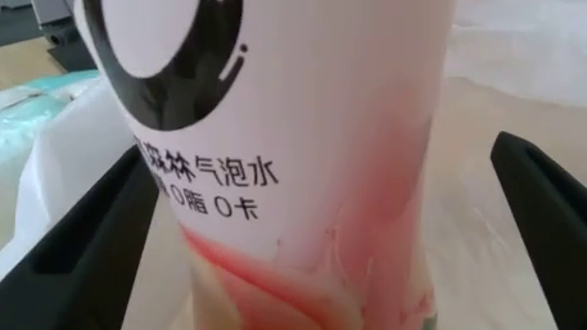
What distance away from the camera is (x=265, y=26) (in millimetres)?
53

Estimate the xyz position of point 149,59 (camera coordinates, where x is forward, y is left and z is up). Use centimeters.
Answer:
(5.7, 2.0, 1.4)

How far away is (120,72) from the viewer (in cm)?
6.0

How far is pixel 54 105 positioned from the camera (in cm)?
20.7

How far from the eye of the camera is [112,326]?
0.278 ft

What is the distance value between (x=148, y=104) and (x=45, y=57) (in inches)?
24.13

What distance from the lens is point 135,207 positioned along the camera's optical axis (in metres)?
0.099

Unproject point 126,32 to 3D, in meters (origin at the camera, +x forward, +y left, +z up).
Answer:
(0.055, 0.022, 0.017)

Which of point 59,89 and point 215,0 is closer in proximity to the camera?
point 215,0

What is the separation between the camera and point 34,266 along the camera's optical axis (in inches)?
3.01

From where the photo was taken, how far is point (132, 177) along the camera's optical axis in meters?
0.102

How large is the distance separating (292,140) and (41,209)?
0.126 metres

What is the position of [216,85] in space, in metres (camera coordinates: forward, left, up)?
(0.058, 0.011, 0.011)

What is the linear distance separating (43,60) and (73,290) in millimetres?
590

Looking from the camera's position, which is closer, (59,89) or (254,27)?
(254,27)

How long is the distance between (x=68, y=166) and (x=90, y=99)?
31 mm

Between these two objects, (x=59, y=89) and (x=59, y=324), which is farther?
(x=59, y=89)

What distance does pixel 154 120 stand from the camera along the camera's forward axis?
64mm

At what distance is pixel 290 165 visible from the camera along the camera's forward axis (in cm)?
6.4

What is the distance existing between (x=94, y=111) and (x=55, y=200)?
4.1cm
